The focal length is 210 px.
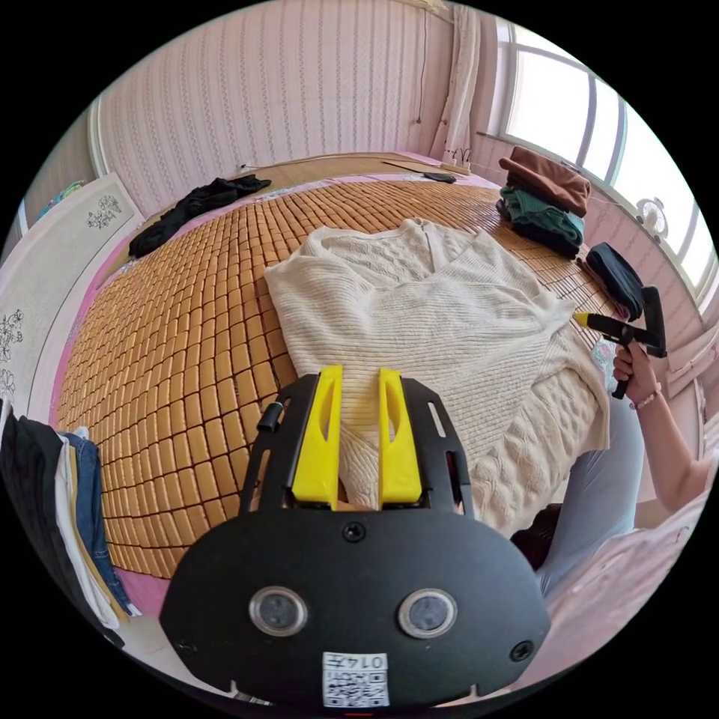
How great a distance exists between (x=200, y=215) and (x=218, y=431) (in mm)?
999

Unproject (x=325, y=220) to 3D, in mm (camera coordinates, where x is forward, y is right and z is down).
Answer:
(472, -97, -385)

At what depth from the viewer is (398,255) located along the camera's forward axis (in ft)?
1.235

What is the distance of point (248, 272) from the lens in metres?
0.351

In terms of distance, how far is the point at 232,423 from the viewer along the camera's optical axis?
216 mm

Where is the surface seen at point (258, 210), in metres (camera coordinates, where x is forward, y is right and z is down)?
(0.534, -0.343, -0.516)

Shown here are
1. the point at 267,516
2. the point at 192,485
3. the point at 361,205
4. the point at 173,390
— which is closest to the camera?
the point at 267,516

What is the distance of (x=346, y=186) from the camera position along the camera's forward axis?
65.1 centimetres

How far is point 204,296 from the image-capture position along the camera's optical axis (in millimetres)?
328

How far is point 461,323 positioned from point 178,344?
0.442 meters

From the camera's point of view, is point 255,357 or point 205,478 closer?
point 205,478

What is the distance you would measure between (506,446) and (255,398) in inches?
11.70

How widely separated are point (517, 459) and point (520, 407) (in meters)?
0.062

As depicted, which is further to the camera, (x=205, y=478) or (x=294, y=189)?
(x=294, y=189)

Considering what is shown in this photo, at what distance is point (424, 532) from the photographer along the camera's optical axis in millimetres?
45

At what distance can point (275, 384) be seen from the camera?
0.239 metres

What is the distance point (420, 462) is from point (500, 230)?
78.9 cm

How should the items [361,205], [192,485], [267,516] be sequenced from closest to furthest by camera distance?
[267,516], [192,485], [361,205]

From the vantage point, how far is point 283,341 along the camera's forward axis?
26.7 cm

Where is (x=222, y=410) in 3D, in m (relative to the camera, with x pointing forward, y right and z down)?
(0.222, -0.171, 0.054)

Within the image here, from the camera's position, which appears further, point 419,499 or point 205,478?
point 205,478

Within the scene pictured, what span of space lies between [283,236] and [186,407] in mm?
428

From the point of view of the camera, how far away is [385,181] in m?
0.707
